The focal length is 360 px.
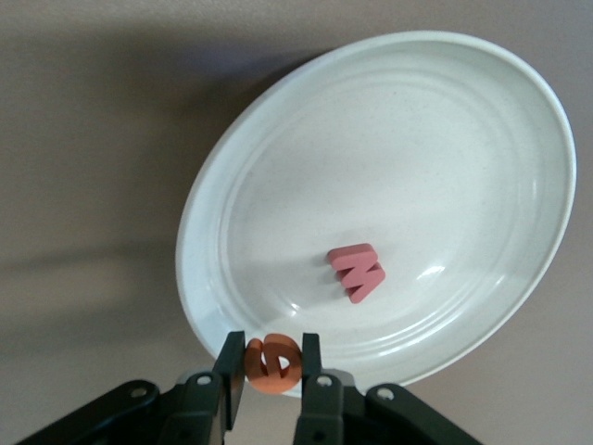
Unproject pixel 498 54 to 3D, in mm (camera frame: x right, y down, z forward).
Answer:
(76, -64, 135)

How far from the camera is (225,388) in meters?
0.124

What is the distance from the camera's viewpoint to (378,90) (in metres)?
0.151

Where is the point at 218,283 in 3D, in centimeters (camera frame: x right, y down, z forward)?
(-3.9, 2.8, 17.2)

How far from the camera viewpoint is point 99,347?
196 mm

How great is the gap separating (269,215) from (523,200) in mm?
136

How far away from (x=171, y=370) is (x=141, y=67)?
16.8cm

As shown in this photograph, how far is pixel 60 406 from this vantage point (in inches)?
8.27

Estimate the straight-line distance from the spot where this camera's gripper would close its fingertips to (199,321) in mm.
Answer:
38

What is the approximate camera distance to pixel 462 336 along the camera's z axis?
221mm

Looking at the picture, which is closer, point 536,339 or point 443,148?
point 443,148

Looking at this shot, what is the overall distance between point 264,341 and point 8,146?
0.423ft

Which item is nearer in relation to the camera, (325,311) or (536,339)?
(325,311)

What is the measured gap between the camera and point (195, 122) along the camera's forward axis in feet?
0.496

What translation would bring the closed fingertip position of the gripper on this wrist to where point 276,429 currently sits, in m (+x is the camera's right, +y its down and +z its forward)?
(-0.005, 0.091, 0.097)

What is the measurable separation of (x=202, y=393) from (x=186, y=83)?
115 mm

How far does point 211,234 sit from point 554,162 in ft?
0.549

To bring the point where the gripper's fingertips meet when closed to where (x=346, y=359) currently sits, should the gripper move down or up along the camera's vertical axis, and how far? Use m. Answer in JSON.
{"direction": "down", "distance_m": 0.024}

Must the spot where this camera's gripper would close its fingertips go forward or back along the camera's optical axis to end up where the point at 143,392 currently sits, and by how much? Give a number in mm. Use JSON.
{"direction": "back", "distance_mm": 54}

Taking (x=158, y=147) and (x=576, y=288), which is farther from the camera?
(x=576, y=288)

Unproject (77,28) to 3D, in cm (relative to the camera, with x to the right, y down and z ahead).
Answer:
(-8.0, -7.1, 12.8)

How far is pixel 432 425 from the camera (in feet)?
0.313

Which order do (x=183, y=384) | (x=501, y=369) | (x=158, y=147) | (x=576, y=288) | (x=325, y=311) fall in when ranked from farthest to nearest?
(x=501, y=369)
(x=576, y=288)
(x=325, y=311)
(x=158, y=147)
(x=183, y=384)

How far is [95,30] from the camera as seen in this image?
130 millimetres

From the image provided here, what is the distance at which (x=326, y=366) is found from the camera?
0.219 m

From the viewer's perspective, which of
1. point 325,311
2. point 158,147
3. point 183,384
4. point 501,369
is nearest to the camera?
point 183,384

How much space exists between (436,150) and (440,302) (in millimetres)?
98
